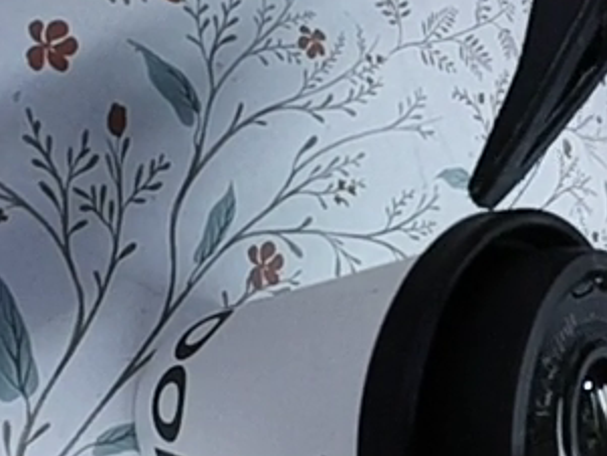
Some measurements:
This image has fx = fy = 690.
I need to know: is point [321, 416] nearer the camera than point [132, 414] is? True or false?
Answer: True.
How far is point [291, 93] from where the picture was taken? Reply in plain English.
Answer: It's roughly 243 millimeters from the lens.
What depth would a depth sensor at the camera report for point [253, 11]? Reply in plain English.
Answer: About 235 millimeters from the camera.
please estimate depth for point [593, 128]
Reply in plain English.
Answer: 411 millimeters or so.
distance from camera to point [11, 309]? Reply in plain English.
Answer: 167 millimeters or so.
